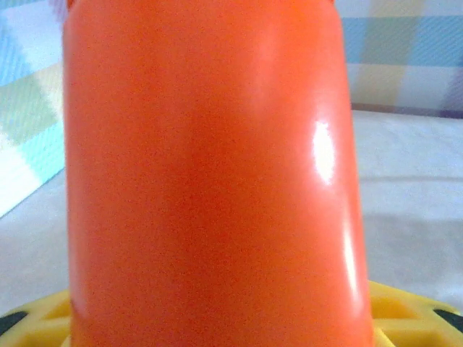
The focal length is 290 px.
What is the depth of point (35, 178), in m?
0.480
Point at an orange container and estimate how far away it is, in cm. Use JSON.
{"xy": [215, 235], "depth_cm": 4.9}
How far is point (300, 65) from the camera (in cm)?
5.3
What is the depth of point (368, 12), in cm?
53.6
